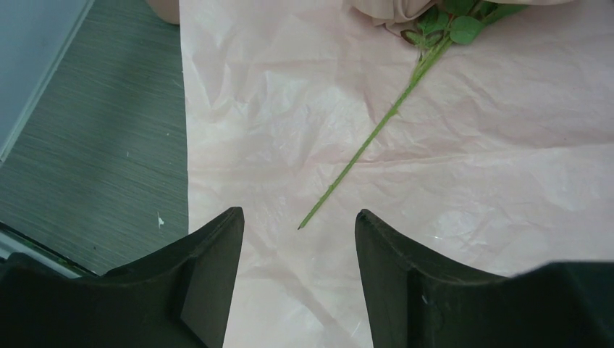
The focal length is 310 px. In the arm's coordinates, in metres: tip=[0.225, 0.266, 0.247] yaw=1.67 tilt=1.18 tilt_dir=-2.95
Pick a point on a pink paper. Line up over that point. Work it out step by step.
Pink paper: pixel (482, 172)
Where the gripper would land: (343, 249)
Offset right in the image ≈ 0.162 m
Offset up in the image ≈ 0.081 m
Image right, in the arm's axes = (cos(yaw), sin(yaw)) = (cos(1.67), sin(1.67)) = (-0.099, 0.995)
Image up, in the arm's axes = (-sin(yaw), cos(yaw)) = (-0.995, -0.099)
Move = offset right × image right + offset up × image up = 0.162 × (-0.099, 0.995) + 0.081 × (-0.995, -0.099) = (-0.097, 0.153) m
Goal = tip + move = (0.225, 0.266) + (-0.097, 0.153) = (0.128, 0.419) m
Length of the move = √((-0.097)² + 0.153²) = 0.181 m
Already lined up (within 0.02 m)? 0.181 ≥ 0.02, so no
